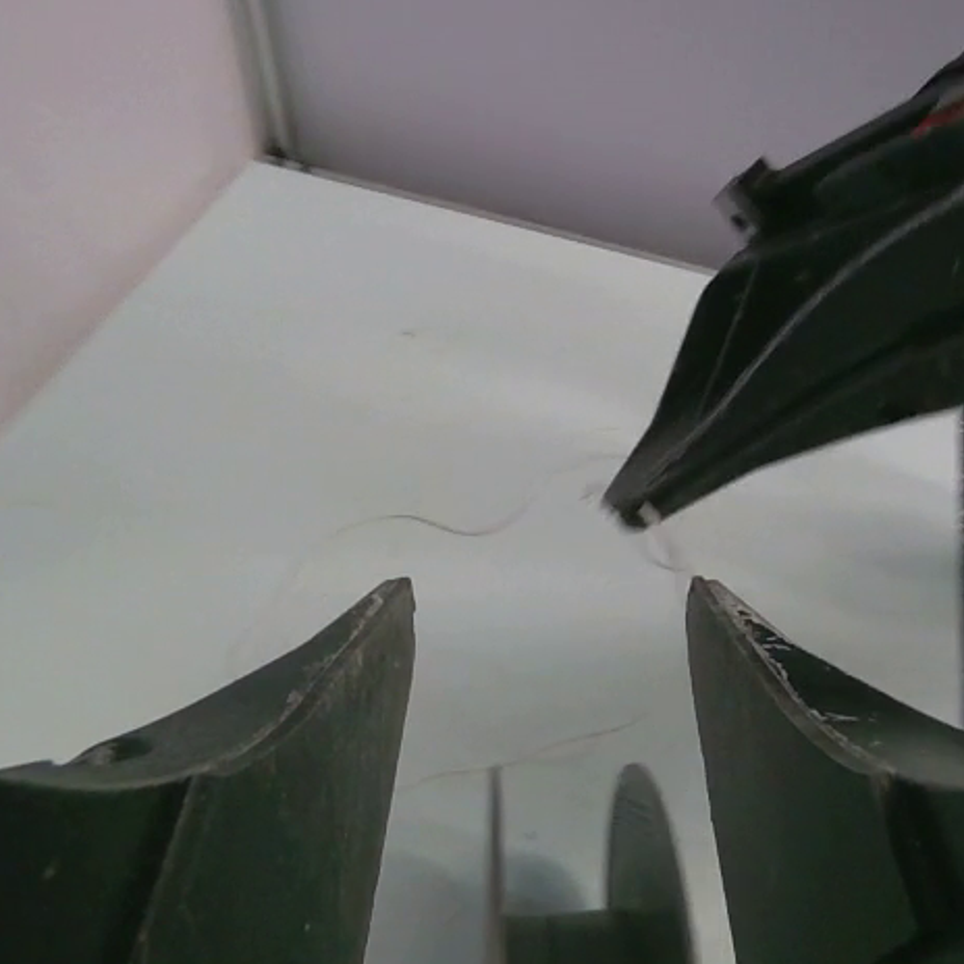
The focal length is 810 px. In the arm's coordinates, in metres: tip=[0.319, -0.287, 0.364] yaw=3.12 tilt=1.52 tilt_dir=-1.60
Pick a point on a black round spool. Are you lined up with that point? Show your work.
Black round spool: at (628, 944)
Where the gripper would land if lowered straight down: (510, 901)
Error right in the image ~ 0.043 m
Error up in the image ~ -0.036 m
Image right, in the arm's axes = (cos(yaw), sin(yaw)) = (cos(3.12), sin(3.12)) = (-1.000, 0.022)
Image up, in the arm's axes = (-sin(yaw), cos(yaw)) = (-0.022, -1.000)
Move = error right * image right + error up * image up = 0.043 * (-1.000, 0.022) + (-0.036) * (-0.022, -1.000) = (-0.042, 0.037) m
New position = tip + move = (0.319, -0.287) + (-0.042, 0.037) = (0.277, -0.250) m
Distance to move = sqrt((-0.042)**2 + 0.037**2) = 0.056 m
Lined up (within 0.02 m)? 0.056 >= 0.02, so no
